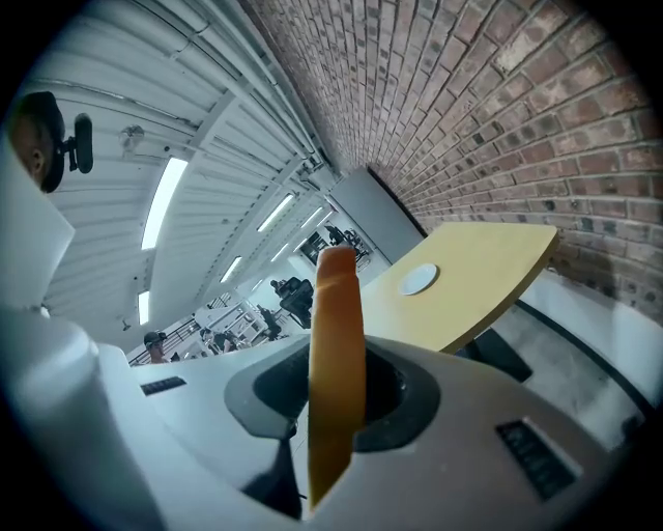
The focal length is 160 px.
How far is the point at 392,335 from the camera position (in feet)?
1.299

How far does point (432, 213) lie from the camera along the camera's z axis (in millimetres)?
1200

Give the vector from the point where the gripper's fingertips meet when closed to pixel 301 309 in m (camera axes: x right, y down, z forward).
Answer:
(-0.456, 0.646, 2.157)

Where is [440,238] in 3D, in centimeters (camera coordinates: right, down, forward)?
(50.5, -11.6, 64.7)

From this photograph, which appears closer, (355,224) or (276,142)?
(355,224)

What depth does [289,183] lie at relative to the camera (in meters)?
3.512

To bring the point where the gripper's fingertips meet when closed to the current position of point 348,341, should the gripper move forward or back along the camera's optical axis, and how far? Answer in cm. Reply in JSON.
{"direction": "back", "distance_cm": 2.7}

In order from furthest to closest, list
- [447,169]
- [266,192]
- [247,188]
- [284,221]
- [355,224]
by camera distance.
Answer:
[284,221]
[266,192]
[247,188]
[355,224]
[447,169]

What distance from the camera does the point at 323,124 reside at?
1.586 m

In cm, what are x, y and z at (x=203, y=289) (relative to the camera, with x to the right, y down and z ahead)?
(-400.9, 84.1, 402.0)

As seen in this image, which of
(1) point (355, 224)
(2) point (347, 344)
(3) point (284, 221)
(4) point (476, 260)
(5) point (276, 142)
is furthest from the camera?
(3) point (284, 221)

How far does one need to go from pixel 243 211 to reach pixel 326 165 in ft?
7.419

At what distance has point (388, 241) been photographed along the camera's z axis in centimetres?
179.1

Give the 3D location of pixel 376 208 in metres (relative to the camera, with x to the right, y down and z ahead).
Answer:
(0.502, -0.620, 1.721)

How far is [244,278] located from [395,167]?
17.041ft

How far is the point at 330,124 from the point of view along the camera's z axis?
4.623 ft

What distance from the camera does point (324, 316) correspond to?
0.088 metres

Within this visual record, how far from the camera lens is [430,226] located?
1457mm

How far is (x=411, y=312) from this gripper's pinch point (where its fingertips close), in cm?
39.6

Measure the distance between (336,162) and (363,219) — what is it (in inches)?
77.38

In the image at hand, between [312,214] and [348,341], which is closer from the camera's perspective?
[348,341]

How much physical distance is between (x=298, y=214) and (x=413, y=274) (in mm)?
4534

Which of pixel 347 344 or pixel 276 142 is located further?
pixel 276 142

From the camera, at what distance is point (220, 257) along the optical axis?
3.814 metres

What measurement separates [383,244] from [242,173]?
2611mm

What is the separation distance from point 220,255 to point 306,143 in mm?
3592

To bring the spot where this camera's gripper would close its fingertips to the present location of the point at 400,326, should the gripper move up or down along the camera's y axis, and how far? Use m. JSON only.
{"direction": "down", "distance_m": 0.125}
